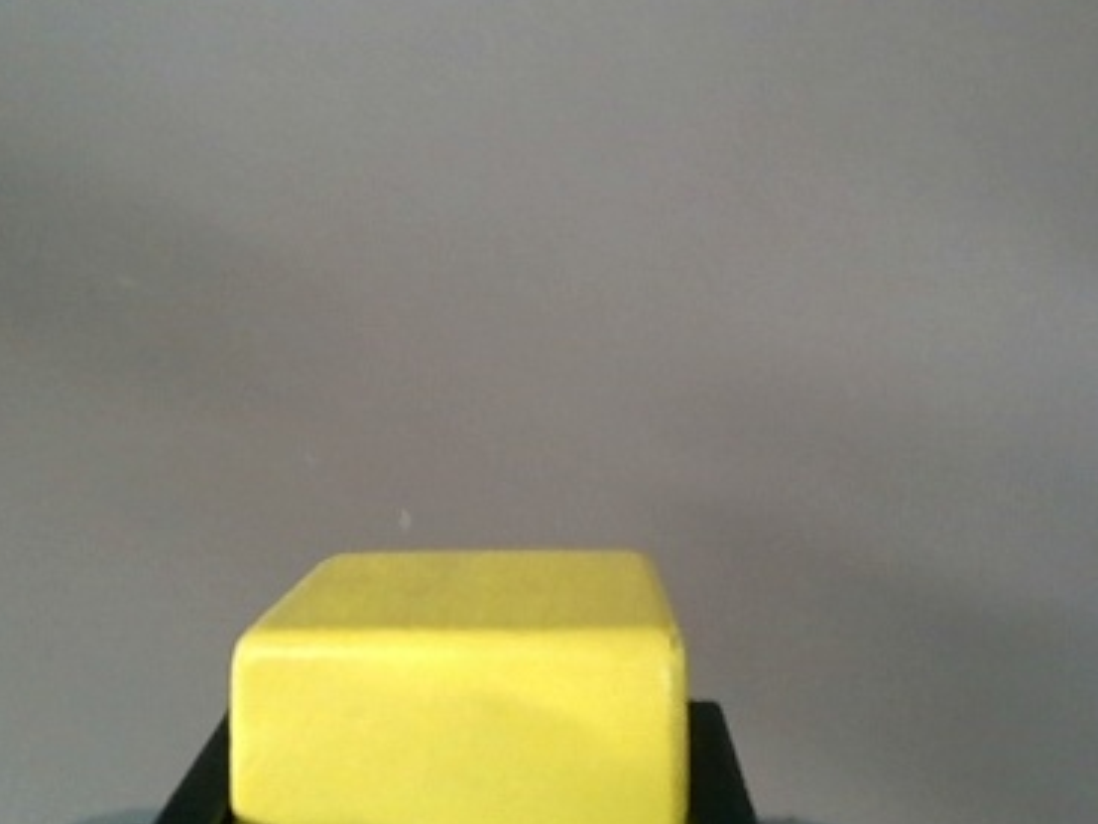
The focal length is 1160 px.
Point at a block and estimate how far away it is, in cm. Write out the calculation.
Position in the image: (456, 724)
Opposite edges: (233, 803), (685, 803)
Span in the image = 685 − 233 = 452 px
Real span ≈ 5.0 cm
Depth = focal length × real span / span in the image = 1160 × 5.0 / 452 = 12.8 cm
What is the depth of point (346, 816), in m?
0.127
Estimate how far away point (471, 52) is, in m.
0.377
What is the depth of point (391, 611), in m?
0.138
